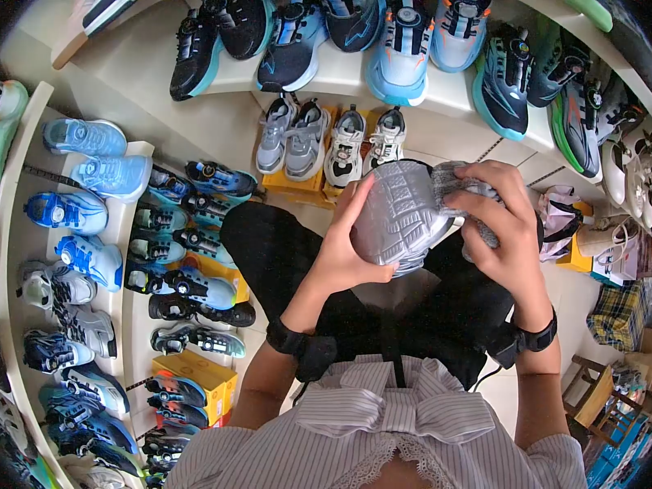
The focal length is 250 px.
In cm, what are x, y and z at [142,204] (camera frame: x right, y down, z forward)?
(-57.7, -12.8, 63.0)

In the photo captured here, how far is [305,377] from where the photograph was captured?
0.288 metres

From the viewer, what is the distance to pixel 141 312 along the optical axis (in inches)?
27.61

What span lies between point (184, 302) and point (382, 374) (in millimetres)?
839

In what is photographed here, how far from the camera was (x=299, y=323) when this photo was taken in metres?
0.291

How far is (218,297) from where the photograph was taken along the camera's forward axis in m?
0.677

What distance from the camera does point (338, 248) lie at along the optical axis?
10.60 inches

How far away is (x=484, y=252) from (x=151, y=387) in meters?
1.028

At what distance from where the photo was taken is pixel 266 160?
710 millimetres

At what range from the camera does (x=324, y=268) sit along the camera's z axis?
0.274 meters

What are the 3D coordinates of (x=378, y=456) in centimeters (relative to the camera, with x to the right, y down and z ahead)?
(4.2, 16.7, 14.2)

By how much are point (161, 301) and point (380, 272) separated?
85.4 centimetres

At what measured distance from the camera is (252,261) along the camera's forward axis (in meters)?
0.483

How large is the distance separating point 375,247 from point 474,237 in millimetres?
107

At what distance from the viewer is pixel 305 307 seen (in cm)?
28.6

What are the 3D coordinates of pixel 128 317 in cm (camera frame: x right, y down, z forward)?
(-69.0, 25.2, 64.8)
